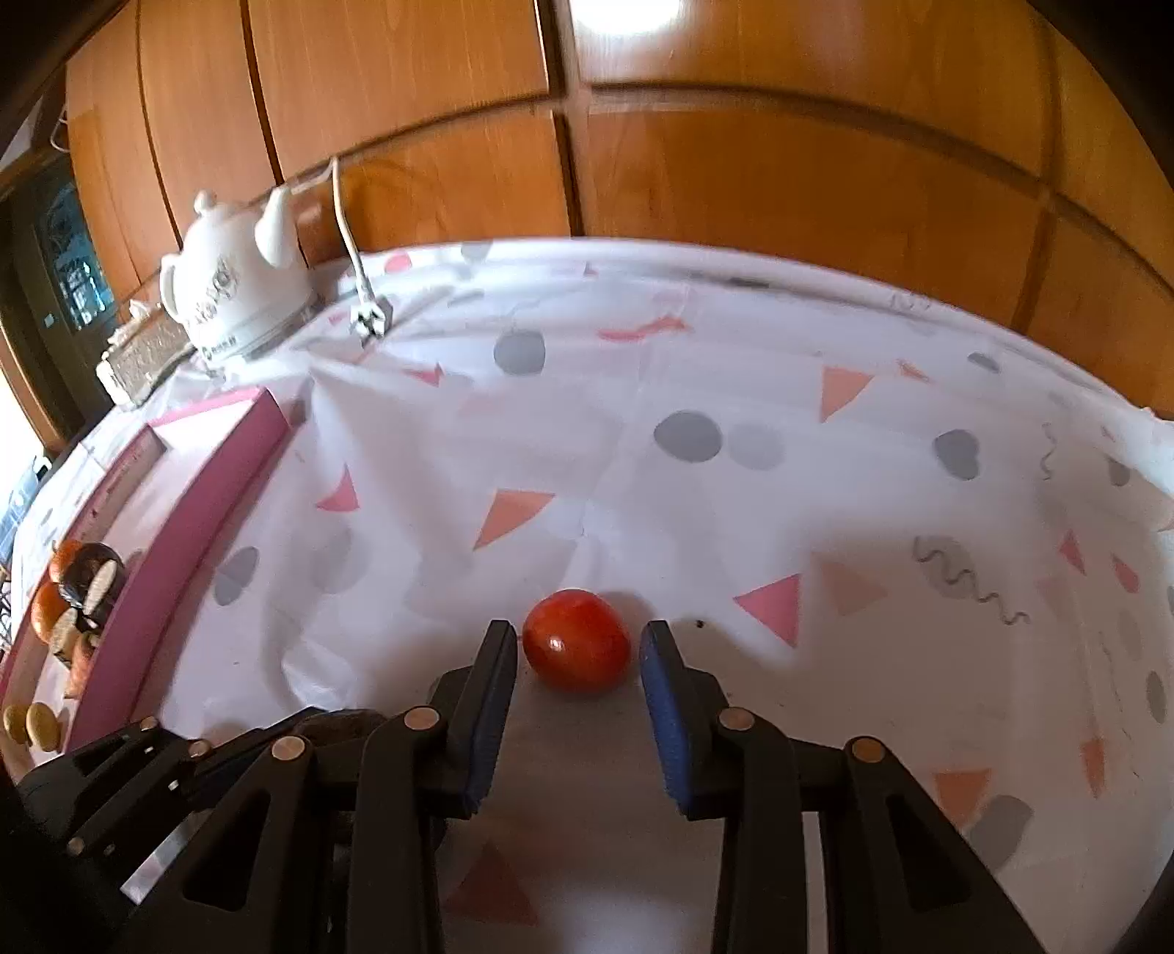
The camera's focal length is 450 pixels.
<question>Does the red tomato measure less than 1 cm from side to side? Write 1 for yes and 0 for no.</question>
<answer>0</answer>
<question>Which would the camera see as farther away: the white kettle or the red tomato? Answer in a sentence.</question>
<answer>That would be the white kettle.</answer>
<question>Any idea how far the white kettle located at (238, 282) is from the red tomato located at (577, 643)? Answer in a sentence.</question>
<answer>It comes to 43.3 cm.</answer>
